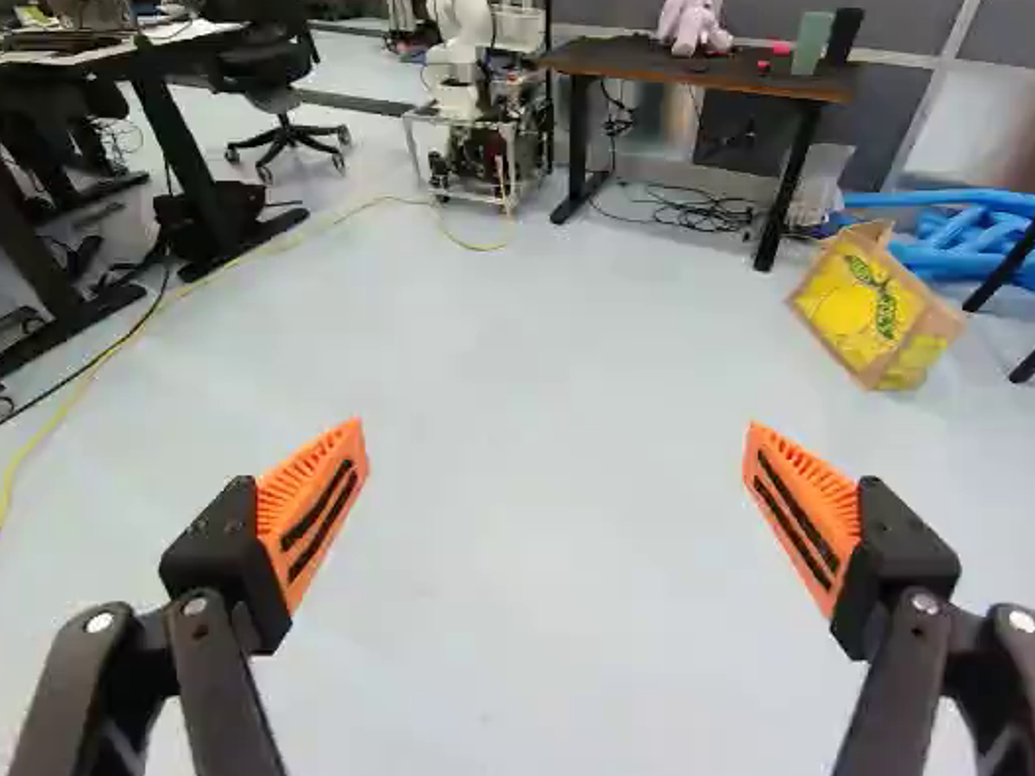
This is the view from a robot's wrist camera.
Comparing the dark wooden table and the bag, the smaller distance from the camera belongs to the bag.
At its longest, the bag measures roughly 1.5 feet.
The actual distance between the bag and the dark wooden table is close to 3.5 feet.
